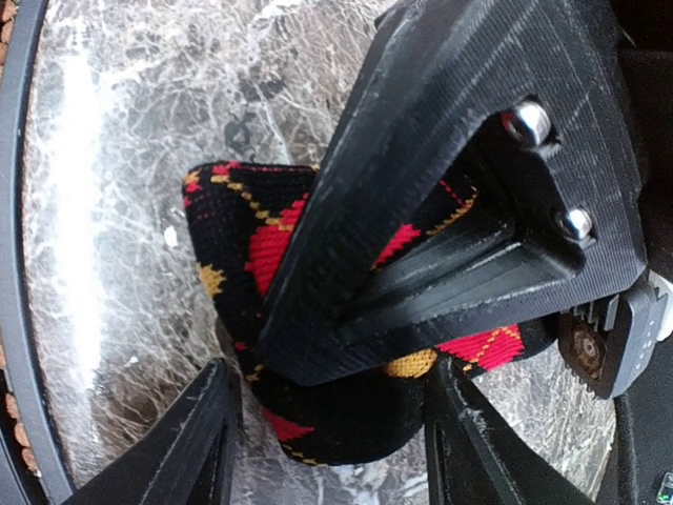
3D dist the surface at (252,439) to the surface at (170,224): 0.065 m.
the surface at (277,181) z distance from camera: 0.076 m.
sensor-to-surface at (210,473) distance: 0.065 m.
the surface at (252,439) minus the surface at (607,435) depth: -0.108 m.
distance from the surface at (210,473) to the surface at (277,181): 0.066 m.
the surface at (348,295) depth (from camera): 0.061 m.
